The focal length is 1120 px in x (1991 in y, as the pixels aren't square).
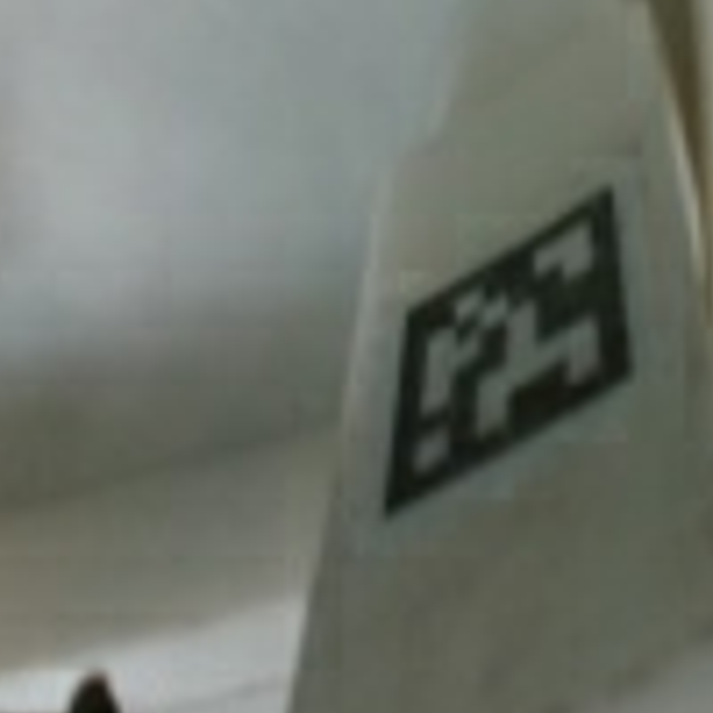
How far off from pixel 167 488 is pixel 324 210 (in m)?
0.03

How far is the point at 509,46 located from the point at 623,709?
7.8 centimetres

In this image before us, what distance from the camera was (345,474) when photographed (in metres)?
0.10

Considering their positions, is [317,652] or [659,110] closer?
[317,652]

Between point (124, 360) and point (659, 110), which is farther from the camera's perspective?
point (124, 360)

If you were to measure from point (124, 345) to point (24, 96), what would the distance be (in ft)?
0.08

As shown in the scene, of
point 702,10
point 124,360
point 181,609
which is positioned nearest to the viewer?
point 702,10

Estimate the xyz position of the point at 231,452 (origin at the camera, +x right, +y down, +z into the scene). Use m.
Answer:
(-0.018, 0.008, 0.173)

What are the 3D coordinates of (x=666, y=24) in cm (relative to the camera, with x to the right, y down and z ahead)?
(4.3, -2.6, 15.2)

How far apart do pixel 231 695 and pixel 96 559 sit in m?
0.03

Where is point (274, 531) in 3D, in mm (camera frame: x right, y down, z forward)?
(-11, 13, 156)

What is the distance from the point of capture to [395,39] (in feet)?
0.52

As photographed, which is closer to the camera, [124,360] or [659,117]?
[659,117]

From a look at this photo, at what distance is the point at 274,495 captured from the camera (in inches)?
6.39

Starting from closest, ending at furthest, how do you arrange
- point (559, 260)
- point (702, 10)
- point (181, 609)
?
point (559, 260) → point (702, 10) → point (181, 609)

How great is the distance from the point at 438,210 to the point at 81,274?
0.07 meters

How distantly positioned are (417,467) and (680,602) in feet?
0.10

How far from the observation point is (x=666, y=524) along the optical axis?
7.8 centimetres

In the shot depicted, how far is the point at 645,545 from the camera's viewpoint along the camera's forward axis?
0.08 m

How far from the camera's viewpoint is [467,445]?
0.314 feet

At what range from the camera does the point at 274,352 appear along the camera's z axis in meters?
0.17

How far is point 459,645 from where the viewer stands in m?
0.08

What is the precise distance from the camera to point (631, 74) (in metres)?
0.12
